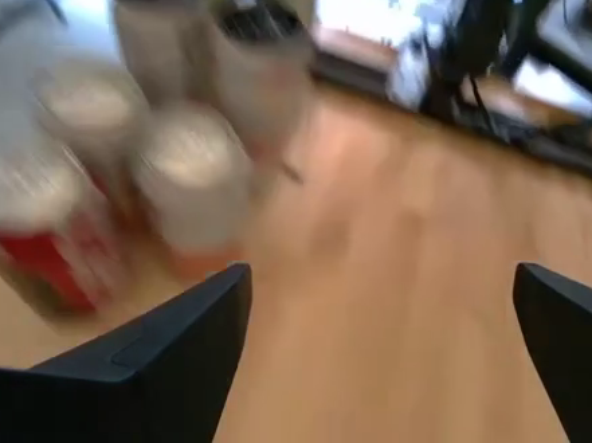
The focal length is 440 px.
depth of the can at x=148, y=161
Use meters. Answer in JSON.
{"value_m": 0.244}
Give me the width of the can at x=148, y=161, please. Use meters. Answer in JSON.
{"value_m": 0.063}
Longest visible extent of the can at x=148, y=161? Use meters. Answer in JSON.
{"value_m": 0.100}
